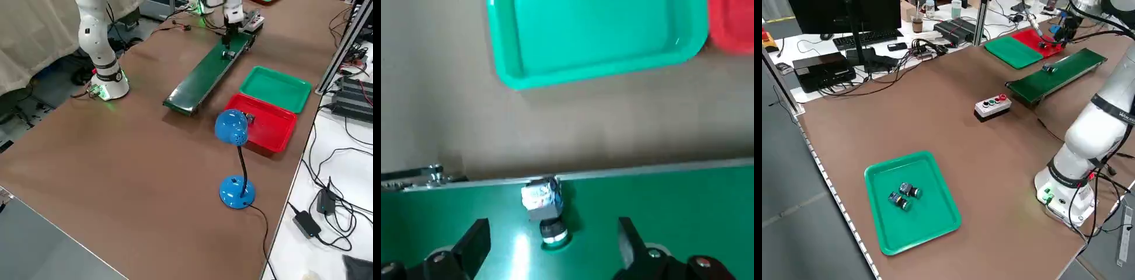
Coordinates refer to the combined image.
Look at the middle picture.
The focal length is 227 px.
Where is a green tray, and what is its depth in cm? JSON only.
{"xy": [596, 35], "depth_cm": 30.4}
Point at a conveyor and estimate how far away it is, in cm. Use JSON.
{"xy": [643, 198], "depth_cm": 24.4}
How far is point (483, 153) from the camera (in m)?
0.360
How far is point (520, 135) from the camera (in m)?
0.343
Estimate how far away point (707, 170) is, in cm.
22.7
